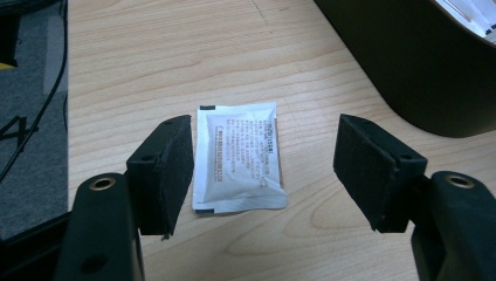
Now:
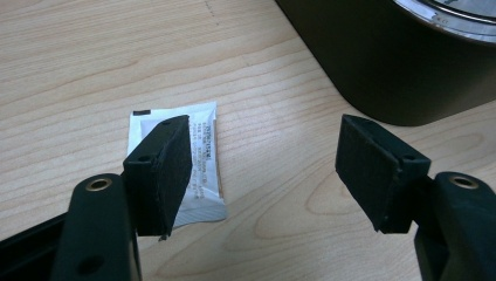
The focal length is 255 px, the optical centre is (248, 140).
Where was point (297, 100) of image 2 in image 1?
[347, 106]
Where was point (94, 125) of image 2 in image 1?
[164, 116]
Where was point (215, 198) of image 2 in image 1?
[277, 188]
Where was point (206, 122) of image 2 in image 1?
[267, 120]
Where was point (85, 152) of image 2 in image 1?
hidden
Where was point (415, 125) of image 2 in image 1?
[460, 137]
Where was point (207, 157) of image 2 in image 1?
[269, 151]
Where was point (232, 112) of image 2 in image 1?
[287, 113]
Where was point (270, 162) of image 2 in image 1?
[324, 160]
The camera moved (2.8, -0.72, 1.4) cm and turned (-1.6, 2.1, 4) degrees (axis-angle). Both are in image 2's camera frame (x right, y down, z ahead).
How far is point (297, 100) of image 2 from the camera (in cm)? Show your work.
Same point in image 1: (347, 106)
Lens distortion: small
With the camera's turn undone = (347, 106) rotated by (1.6, -2.1, -4) degrees = (334, 93)
Parallax in x = 334 - 297 = 37 px
Pixels from centre = 334 - 248 = 86 px
Depth = (focal length * move right - pixels from centre * move ahead) / parallax = (255 * 2.8 - 86 * 1.4) / 37 = (714 - 120.4) / 37 = 593.6 / 37 = 16.0 cm
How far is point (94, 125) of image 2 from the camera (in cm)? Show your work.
Same point in image 1: (164, 116)
Lens distortion: small
With the camera's turn undone = (164, 116) rotated by (1.6, -2.1, -4) degrees = (152, 115)
Parallax in x = 152 - 94 = 58 px
Pixels from centre = 152 - 248 = -96 px
Depth = (focal length * move right - pixels from centre * move ahead) / parallax = (255 * 2.8 - (-96) * 1.4) / 58 = (714 - (-134.4)) / 58 = 848.4 / 58 = 14.6 cm
